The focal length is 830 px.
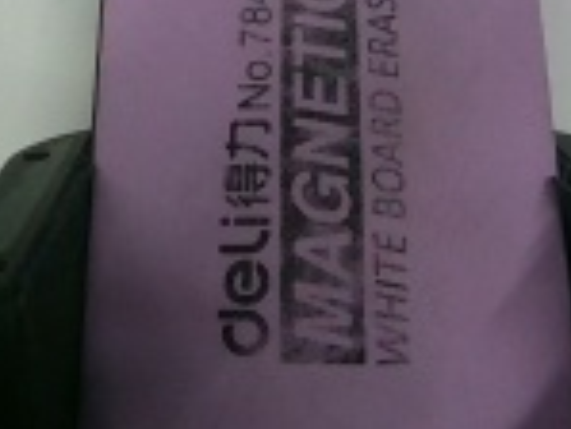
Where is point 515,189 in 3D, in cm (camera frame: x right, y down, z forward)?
(2.2, -0.3, 8.2)

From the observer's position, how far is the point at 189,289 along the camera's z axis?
8.1cm

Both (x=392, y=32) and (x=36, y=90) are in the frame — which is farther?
(x=36, y=90)

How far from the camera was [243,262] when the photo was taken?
0.265 ft

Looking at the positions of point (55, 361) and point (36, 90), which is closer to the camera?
point (55, 361)

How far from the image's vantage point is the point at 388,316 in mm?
79

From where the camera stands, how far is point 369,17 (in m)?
0.087

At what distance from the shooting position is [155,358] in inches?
3.11

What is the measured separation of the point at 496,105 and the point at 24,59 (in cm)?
7.9

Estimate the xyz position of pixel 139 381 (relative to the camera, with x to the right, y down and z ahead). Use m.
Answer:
(-0.014, 0.016, 0.078)

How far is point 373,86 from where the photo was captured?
85 mm

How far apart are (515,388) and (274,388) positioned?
2.2cm

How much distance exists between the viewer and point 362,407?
77 millimetres

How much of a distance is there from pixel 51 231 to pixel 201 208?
1.5 cm

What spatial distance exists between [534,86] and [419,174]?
0.050 ft

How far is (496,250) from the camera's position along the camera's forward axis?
8.0cm
